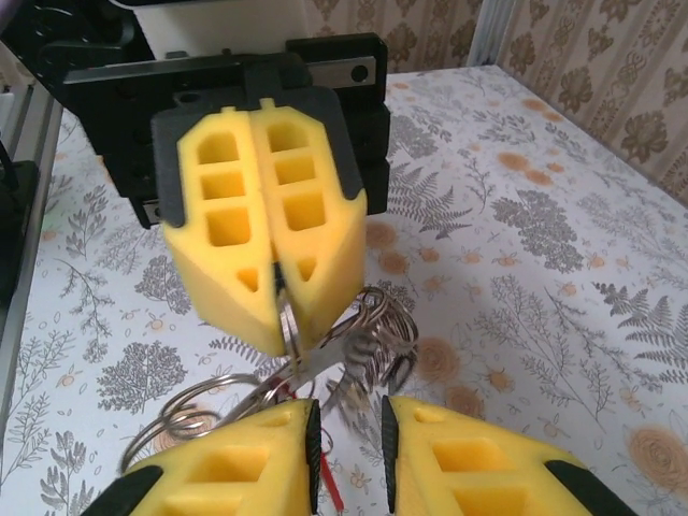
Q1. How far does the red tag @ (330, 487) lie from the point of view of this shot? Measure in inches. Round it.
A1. 11 inches

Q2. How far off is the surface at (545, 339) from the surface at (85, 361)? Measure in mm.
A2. 375 millimetres

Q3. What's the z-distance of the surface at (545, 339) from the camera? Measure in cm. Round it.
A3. 36 centimetres

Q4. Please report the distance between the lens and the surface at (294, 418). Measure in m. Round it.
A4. 0.08 metres

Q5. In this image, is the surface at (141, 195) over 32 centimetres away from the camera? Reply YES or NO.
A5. NO

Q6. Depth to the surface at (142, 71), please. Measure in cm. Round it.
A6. 12 centimetres

